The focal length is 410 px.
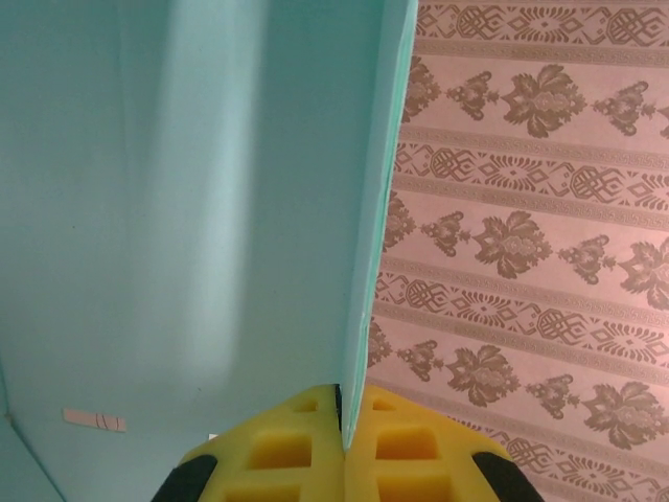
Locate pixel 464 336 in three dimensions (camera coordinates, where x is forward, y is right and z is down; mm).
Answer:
(434, 135, 91)

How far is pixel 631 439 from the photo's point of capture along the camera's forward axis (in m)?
0.392

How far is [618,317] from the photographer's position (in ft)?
1.271

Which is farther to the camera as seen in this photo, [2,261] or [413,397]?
[413,397]

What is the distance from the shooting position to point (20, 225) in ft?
0.371

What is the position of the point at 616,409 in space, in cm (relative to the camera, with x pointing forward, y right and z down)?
(39.4, 27.2, 15.5)

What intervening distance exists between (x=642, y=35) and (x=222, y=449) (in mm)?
475

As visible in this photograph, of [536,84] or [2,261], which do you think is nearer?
[2,261]

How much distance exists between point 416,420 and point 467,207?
0.378 metres

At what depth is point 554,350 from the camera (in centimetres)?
40.7

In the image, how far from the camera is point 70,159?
0.110 meters

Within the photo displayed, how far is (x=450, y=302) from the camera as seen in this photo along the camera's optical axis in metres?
0.435

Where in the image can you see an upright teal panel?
[188, 209]

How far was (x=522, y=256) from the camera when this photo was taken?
40.9cm

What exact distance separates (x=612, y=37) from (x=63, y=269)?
18.23 inches

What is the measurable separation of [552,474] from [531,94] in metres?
0.385

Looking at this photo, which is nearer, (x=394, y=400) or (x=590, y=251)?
(x=394, y=400)

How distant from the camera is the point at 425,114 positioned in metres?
0.428
